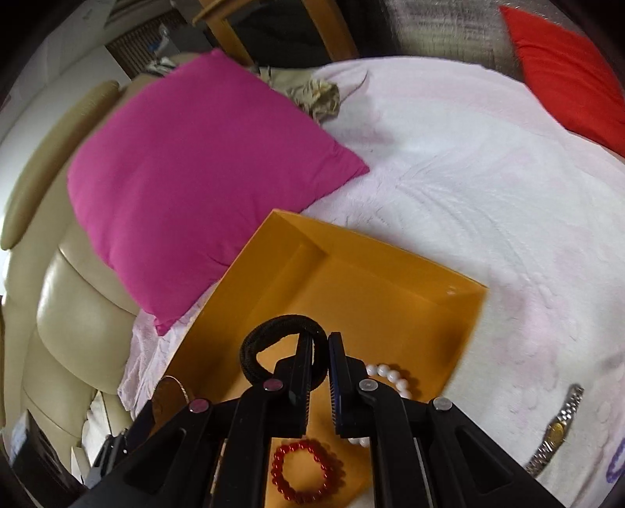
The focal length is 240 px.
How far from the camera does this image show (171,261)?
0.243 metres

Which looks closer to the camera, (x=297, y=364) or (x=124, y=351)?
(x=297, y=364)

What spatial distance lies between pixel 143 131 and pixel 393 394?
0.360 m

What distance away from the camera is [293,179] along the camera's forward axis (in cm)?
27.0

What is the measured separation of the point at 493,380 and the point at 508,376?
0.014 m

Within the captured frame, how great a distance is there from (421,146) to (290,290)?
0.288 m

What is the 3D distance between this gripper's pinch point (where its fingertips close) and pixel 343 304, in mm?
89

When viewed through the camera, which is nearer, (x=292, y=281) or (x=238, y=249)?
(x=292, y=281)

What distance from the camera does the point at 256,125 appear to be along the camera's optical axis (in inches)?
9.81

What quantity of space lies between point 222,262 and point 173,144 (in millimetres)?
161

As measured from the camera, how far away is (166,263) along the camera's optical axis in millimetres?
241

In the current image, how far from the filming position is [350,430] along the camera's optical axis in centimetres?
6.8

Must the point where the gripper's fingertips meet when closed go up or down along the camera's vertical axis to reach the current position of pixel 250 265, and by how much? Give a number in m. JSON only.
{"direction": "up", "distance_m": 0.046}

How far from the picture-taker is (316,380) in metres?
0.115

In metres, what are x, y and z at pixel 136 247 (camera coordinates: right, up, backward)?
(-0.213, 0.033, -0.224)

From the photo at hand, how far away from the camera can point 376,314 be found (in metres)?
0.197

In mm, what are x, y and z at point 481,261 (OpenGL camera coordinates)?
(147, 12, -176)

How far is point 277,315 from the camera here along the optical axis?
237mm

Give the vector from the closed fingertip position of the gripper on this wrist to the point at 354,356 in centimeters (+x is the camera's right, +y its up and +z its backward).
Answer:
(3.0, -3.0, -5.9)

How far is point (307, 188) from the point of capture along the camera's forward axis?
279 mm

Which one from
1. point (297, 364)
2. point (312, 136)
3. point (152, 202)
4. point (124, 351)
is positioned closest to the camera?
point (297, 364)

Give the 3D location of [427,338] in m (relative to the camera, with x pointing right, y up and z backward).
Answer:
(0.087, -0.049, -0.170)

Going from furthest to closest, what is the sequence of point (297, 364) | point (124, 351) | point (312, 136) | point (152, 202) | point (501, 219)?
point (124, 351), point (312, 136), point (152, 202), point (501, 219), point (297, 364)

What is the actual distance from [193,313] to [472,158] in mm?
439

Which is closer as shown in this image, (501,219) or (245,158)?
(501,219)

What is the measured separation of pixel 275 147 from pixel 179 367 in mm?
271

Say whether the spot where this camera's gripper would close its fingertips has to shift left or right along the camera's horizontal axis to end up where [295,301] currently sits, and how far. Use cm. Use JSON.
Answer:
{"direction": "left", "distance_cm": 2.1}
